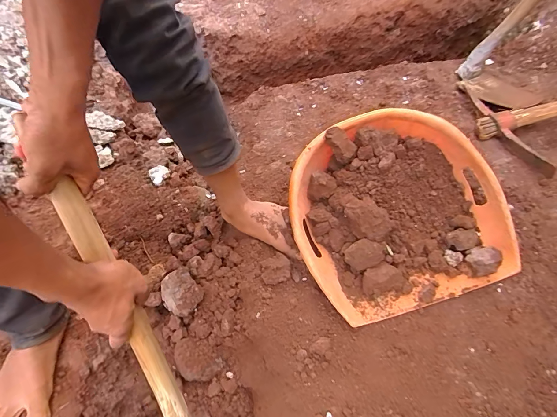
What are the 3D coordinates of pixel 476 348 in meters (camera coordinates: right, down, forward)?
(0.360, 0.256, 0.584)

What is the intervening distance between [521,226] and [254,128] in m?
0.764

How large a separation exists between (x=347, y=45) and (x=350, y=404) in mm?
1314

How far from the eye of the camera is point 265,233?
0.720 metres

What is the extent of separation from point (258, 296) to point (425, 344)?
0.326 m

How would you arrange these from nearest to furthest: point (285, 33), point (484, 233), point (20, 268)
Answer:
point (20, 268) → point (484, 233) → point (285, 33)

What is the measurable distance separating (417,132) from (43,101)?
2.233 ft

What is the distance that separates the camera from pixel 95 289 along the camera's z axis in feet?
1.183

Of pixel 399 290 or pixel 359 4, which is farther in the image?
pixel 359 4

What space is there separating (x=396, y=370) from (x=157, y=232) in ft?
2.041

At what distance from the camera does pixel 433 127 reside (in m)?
0.694

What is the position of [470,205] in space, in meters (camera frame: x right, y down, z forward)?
(0.416, -0.006, 0.695)

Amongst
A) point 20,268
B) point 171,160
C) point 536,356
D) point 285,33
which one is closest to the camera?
point 20,268

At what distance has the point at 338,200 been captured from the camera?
0.676m

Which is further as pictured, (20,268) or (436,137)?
(436,137)

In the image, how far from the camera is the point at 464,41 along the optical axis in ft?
4.792

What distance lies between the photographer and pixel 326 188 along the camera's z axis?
0.690 m

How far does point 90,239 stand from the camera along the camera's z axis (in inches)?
15.57

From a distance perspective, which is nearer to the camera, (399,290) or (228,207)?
(399,290)

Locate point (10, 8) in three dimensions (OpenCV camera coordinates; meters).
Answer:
(-0.791, -0.592, 0.993)

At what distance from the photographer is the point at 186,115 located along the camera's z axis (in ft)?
1.802

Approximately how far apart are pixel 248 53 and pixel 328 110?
46.9cm

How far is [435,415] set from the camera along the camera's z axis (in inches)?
20.58
